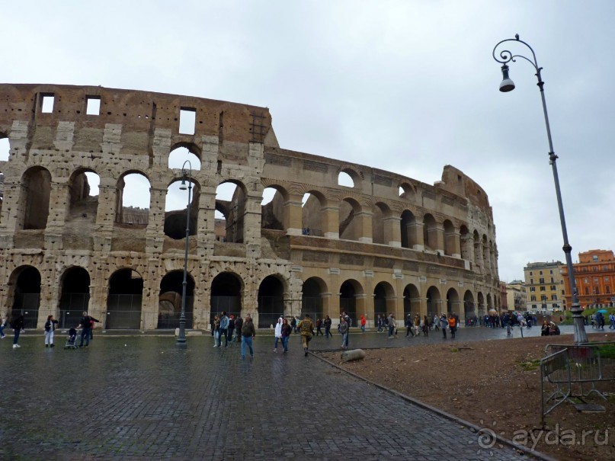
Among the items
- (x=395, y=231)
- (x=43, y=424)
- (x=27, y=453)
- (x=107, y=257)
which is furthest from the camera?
(x=395, y=231)

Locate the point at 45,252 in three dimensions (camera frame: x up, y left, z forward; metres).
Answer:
(-1.22, 14.45, 23.55)

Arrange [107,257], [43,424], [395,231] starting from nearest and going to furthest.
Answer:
[43,424], [107,257], [395,231]

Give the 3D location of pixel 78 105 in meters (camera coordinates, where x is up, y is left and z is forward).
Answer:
(7.48, 13.74, 25.58)

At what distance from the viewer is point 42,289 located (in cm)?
2325

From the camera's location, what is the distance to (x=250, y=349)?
1284cm

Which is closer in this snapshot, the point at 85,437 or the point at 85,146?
the point at 85,437

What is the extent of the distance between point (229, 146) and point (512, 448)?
2488 cm

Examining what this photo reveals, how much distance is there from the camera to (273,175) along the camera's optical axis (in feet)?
91.2

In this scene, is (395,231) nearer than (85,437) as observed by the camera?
No

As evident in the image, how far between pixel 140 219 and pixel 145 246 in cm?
1669

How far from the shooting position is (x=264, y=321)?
26766mm

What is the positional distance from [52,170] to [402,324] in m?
24.6

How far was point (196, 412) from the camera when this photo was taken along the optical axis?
20.5 ft

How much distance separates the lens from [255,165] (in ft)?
90.0

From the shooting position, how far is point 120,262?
2409 centimetres

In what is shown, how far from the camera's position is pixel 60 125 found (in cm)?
2512

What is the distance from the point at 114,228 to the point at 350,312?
16.9m

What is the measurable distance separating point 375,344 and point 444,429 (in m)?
12.6

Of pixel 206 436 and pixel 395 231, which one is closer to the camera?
pixel 206 436

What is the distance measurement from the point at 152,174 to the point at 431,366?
20.4 meters

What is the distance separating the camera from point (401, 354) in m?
13.3

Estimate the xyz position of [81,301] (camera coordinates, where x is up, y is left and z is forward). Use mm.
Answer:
(-4065, 12938, 24500)
